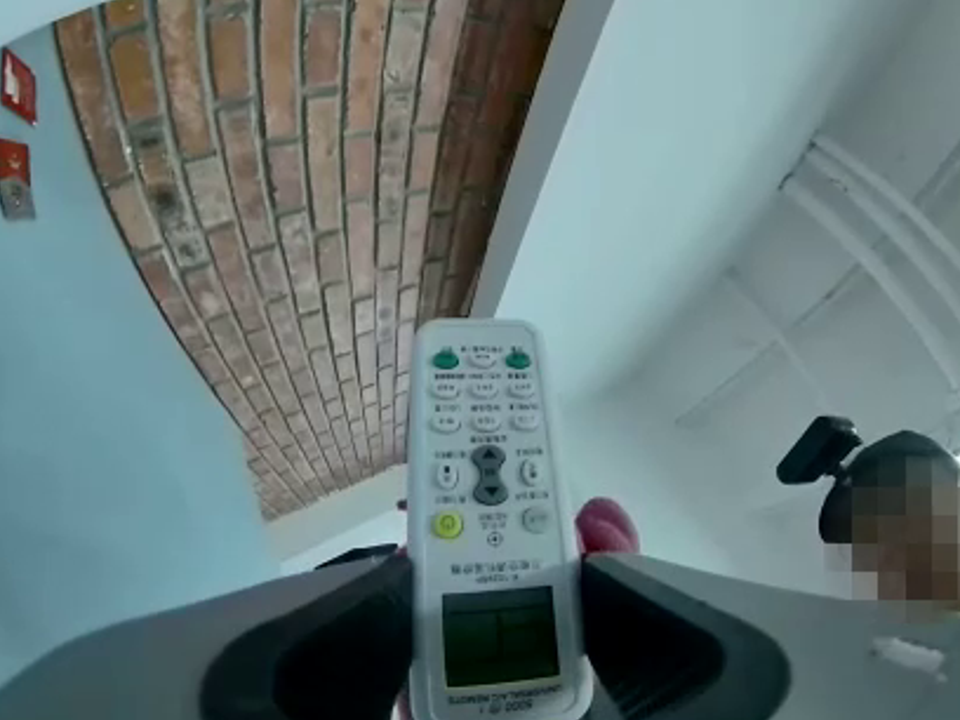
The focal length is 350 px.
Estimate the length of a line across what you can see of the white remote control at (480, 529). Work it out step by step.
Real size ≈ 4.3 cm
Endpoints: (407, 531), (572, 528)
Size in the image = √((572 - 407)² + (531 - 528)²) = 165 px
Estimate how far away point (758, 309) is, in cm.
178.7
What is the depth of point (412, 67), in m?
0.405
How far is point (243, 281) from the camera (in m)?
0.532
